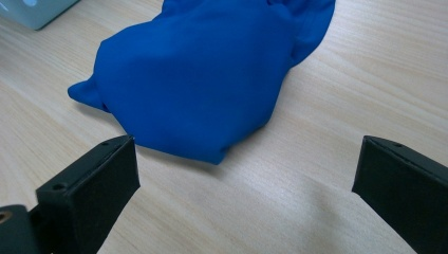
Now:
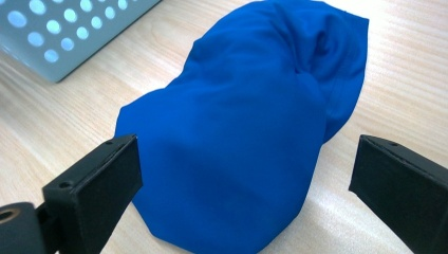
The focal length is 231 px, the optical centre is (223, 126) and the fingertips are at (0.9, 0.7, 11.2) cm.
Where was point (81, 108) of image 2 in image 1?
[63, 50]
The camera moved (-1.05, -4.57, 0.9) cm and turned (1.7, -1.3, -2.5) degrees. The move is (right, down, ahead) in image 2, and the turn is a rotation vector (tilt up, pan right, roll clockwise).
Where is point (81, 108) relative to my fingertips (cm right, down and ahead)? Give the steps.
Match in image 1: (63, 50)
Lens distortion: small
With the camera's turn undone = (63, 50) rotated by (-1.7, 1.3, 2.5) degrees = (75, 52)
Parallax in y = 52 - 108 = -56 px
Pixels from centre = 52 - 126 = -74 px
Depth = (focal length * move down - pixels from centre * move ahead) / parallax = (231 * (-4.57) - (-74) * 0.9) / (-56) = (-1055.67 - (-66.6)) / (-56) = -989.07 / (-56) = 17.7 cm
Right of the camera = (x - centre x) * depth / focal length = (81 - 223) * 17.7 / 231 = -10.9 cm
Down from the camera = (y - centre y) * depth / focal length = (108 - 126) * 17.7 / 231 = -1.4 cm
Offset = (right, down, depth) - fingertips = (-10.9, -1.4, 17.7) - (0.9, 0.7, 11.2) = (-11.8, -2.1, 6.5) cm
Between the fingers? no
